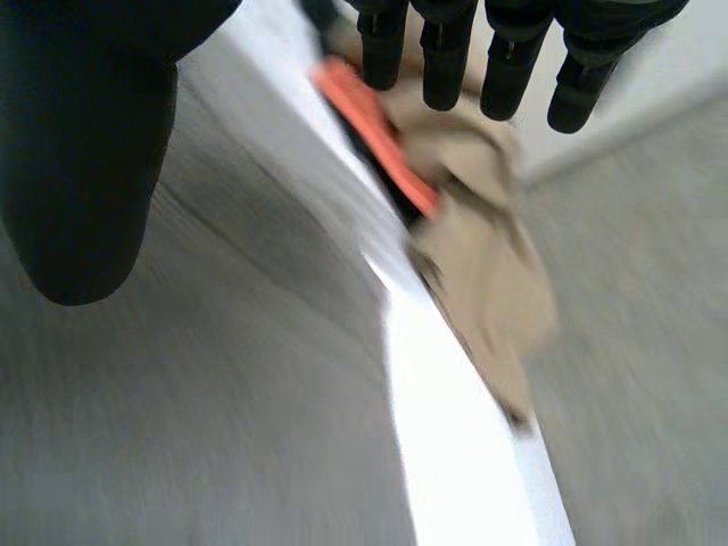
Give me the depth of pixel x=258, y=40. A rough figure will do.
36 cm
How far from the camera would you say pixel x=609, y=430 is? A rough figure will do.
59 cm
please estimate depth for pixel x=402, y=248
A rough figure will do.
43 cm
Judging from the image, how far is pixel x=258, y=40 from pixel x=466, y=399? A rough figure will do.
35 cm
How far from the camera would you say pixel x=466, y=399 is? A rough figure will do.
40 cm
Distance of pixel x=385, y=374 from the lens? A rough figure will do.
29 cm
depth of pixel x=370, y=329
A rough figure will do.
30 cm
